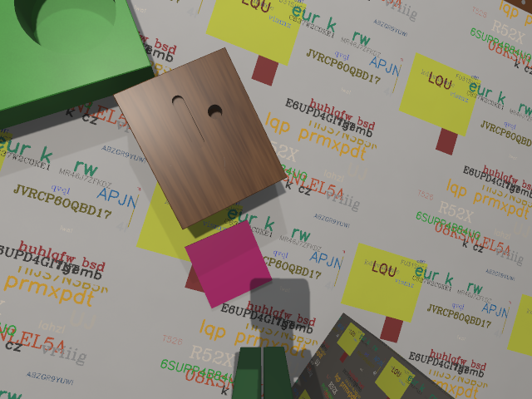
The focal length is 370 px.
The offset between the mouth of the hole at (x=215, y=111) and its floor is 0.4 in.
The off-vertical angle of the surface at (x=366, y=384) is 0 deg.
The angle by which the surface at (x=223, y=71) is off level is 0 deg.
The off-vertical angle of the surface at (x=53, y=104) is 0 deg.
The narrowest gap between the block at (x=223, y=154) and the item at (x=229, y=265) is 0.6 in.
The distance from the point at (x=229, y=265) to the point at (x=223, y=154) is 3.3 in.
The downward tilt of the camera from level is 79 deg.
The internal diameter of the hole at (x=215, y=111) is 0.3 in.
